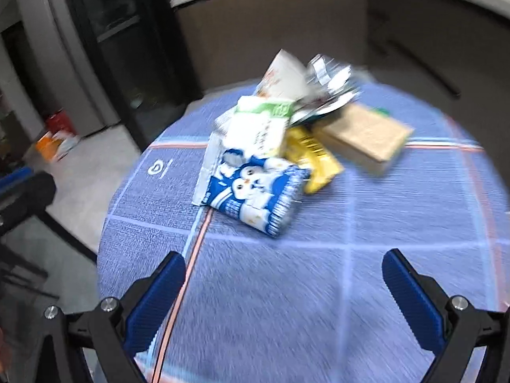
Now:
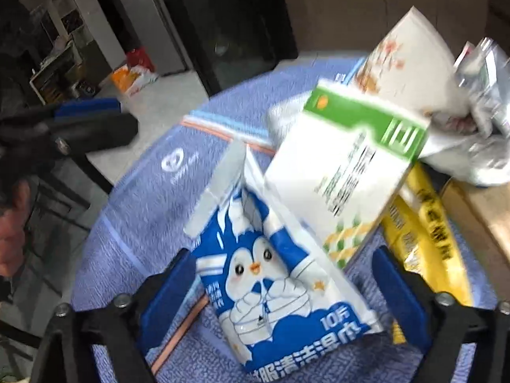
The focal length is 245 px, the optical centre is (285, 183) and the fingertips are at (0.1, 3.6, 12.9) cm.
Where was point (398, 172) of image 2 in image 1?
[283, 124]
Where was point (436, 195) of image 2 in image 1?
[311, 137]
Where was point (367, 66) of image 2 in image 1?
[262, 86]
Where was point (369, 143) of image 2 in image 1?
[268, 117]
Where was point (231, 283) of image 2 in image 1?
[238, 194]
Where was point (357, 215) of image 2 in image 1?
[270, 146]
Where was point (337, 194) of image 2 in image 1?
[259, 141]
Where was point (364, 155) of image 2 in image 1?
[267, 122]
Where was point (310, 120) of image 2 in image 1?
[240, 115]
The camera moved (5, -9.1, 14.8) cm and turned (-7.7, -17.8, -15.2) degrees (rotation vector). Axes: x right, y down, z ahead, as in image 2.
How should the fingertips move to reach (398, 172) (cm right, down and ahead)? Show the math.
Match in image 1: (283, 124)
Lens distortion: small
With the camera's turn undone = (283, 124) rotated by (7.7, 17.8, 15.2) degrees = (385, 96)
Parallax in y = 96 − 172 = -76 px
Pixels from centre = 96 − 183 = -87 px
Depth = (focal length × move down − pixels from centre × move ahead) ÷ parallax = (245 × (-9.1) − (-87) × 14.8) ÷ (-76) = (-2229.5 − (-1287.6)) ÷ (-76) = -941.9 ÷ (-76) = 12.4 cm
Right of the camera ≈ 6.2 cm
Down from the camera ≈ -0.6 cm
From the fingertips = (right, down, depth) − fingertips = (6.2, -0.6, 12.4) − (0.1, 3.6, 12.9) = (6.1, -4.2, -0.5) cm
Would closing now pinch that exact spot? no
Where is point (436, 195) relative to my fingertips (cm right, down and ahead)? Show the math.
Match in image 1: (311, 137)
Lens distortion: large, but it mostly cancels out here
With the camera's turn undone = (311, 137) rotated by (7.7, 17.8, 15.2) degrees = (413, 116)
Parallax in y = 116 − 195 = -79 px
Pixels from centre = 116 − 183 = -67 px
Depth = (focal length × move down − pixels from centre × move ahead) ÷ parallax = (245 × (-9.1) − (-67) × 14.8) ÷ (-79) = (-2229.5 − (-991.6)) ÷ (-79) = -1237.9 ÷ (-79) = 15.7 cm
Right of the camera ≈ 11.2 cm
Down from the camera ≈ 0.9 cm
From the fingertips = (right, down, depth) − fingertips = (11.2, 0.9, 15.7) − (0.1, 3.6, 12.9) = (11.1, -2.7, 2.8) cm
Would closing now pinch that exact spot? no
